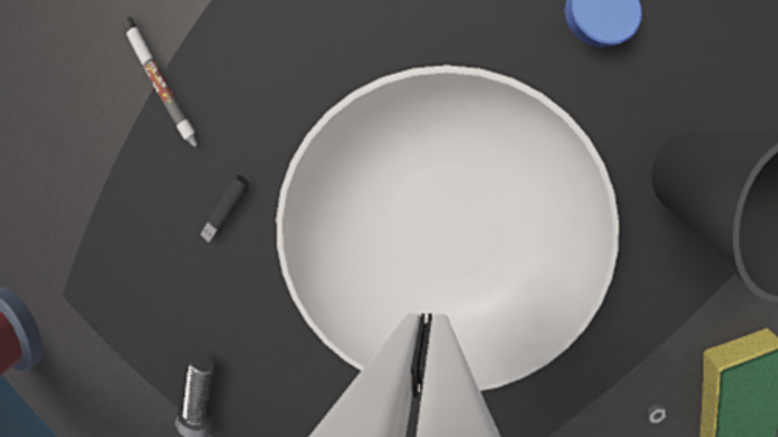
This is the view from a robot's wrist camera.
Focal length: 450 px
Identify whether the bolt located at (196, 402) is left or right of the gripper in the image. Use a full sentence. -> Compared with the jaws, the bolt located at (196, 402) is off to the left.
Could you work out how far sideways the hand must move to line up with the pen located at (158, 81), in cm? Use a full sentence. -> To line the gripper up with the pen located at (158, 81), it needs to move 19 cm to the left.
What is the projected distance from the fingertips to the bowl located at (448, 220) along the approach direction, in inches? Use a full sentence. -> The forward distance from the fingertips along the approach axis to the bowl located at (448, 220) is 5 in.
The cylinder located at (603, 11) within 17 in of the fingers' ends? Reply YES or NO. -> YES
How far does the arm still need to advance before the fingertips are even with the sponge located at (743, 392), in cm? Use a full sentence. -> The remaining forward travel before the fingers are even with the sponge located at (743, 392) is 9 cm.
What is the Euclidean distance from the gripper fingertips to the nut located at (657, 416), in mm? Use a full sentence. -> The straight-line distance between the gripper tips and the nut located at (657, 416) is 261 mm.
